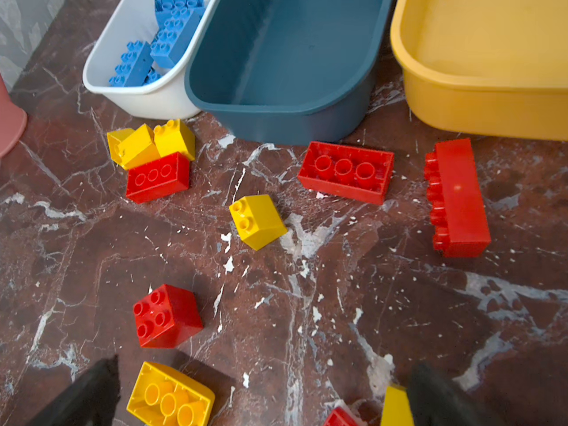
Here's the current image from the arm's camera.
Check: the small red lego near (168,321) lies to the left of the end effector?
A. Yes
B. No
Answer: A. Yes
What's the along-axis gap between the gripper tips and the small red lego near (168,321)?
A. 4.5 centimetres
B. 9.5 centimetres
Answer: B. 9.5 centimetres
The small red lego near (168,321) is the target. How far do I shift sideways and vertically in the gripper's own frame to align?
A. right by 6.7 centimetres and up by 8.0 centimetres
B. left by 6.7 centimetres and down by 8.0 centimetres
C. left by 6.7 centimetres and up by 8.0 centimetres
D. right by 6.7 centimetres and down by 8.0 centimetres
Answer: B. left by 6.7 centimetres and down by 8.0 centimetres
